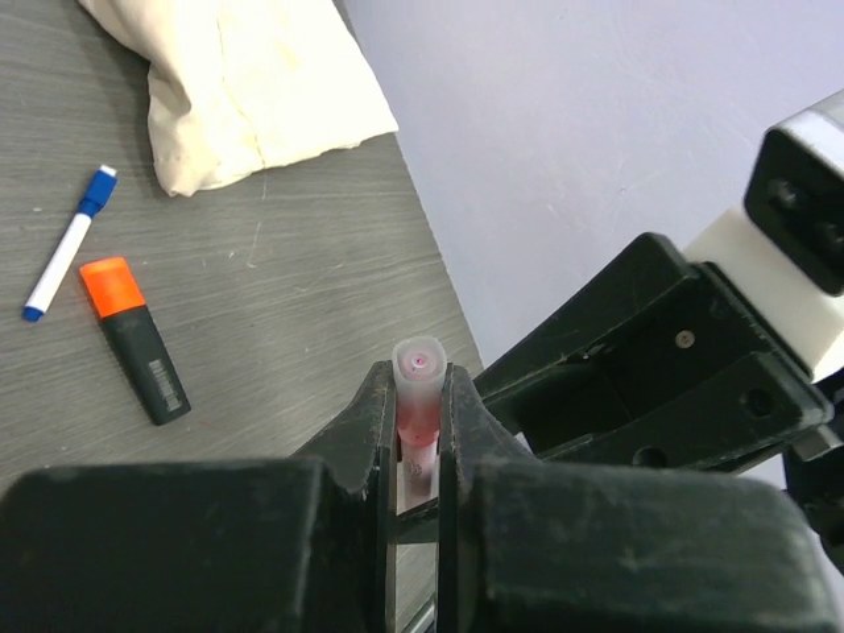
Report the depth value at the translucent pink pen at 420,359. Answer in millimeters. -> About 120 mm.
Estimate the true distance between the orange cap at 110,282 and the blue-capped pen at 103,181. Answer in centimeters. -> My estimate is 7.0 cm.
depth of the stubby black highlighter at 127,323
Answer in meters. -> Maybe 0.307 m.
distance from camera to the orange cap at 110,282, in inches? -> 12.1 in.
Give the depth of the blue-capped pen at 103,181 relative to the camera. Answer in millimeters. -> Somewhere near 325 mm.
